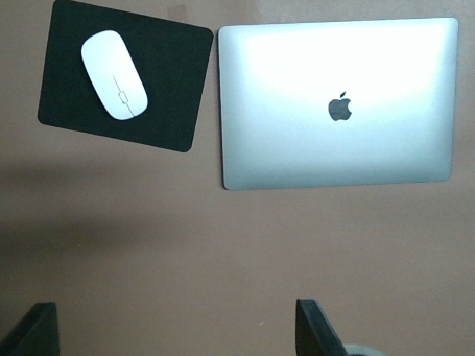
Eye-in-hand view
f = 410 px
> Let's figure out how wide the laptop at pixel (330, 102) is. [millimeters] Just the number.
212
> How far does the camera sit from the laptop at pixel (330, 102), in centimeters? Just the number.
52.2
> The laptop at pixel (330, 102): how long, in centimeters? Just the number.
30.5
